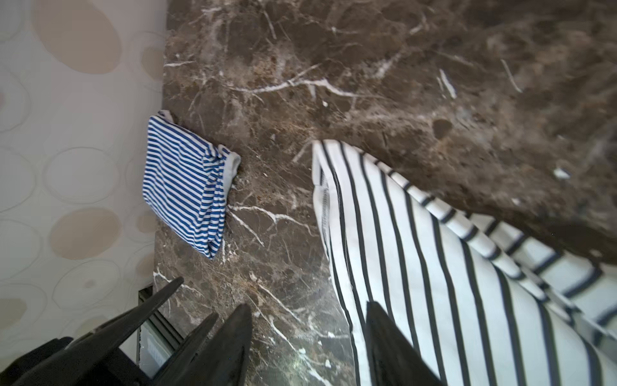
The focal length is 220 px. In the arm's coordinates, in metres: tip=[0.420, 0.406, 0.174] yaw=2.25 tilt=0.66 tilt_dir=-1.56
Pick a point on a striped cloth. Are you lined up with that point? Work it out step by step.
Striped cloth: at (502, 308)
Going straight down, the gripper lands at: (384, 236)
Offset right in the picture ≈ 0.091 m
Offset up in the picture ≈ -0.039 m
Picture right, in the arm's axes = (cos(yaw), sin(yaw)) = (cos(2.25), sin(2.25)) = (-0.628, 0.778)
Picture up, in the arm's axes = (-sin(yaw), cos(yaw)) = (-0.778, -0.628)
Move = offset right × picture right + offset up × picture up = 0.091 × (-0.628, 0.778) + (-0.039) × (-0.778, -0.628) = (-0.027, 0.095) m
Goal = tip + move = (0.420, 0.406) + (-0.027, 0.095) = (0.393, 0.501) m
Distance to move = √((-0.027)² + 0.095²) = 0.099 m
Lined up (within 0.02 m)? 0.099 ≥ 0.02, so no
